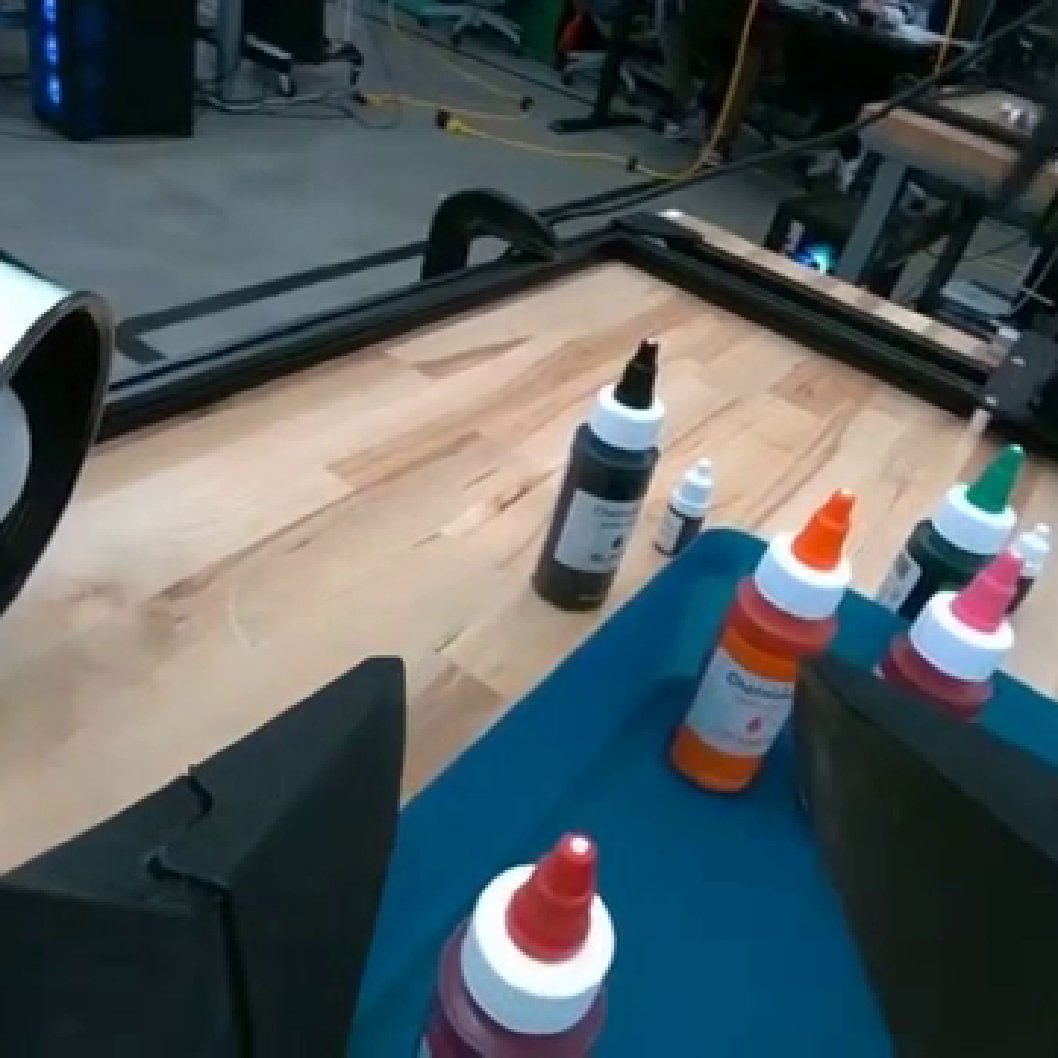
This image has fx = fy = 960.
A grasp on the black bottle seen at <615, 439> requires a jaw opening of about 3 cm.
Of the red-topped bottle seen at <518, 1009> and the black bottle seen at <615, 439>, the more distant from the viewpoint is the black bottle.
